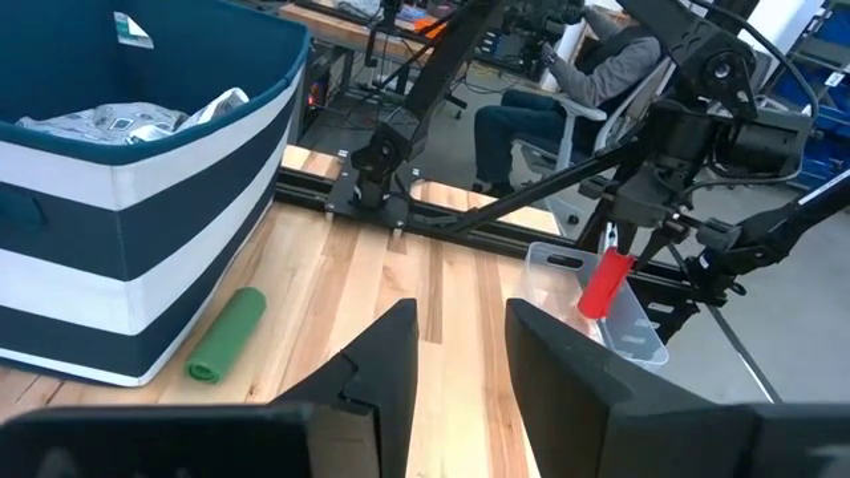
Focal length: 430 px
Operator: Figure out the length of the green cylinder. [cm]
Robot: 10.6 cm
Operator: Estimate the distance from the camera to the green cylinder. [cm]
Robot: 41.4 cm
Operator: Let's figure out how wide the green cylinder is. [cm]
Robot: 3.8 cm
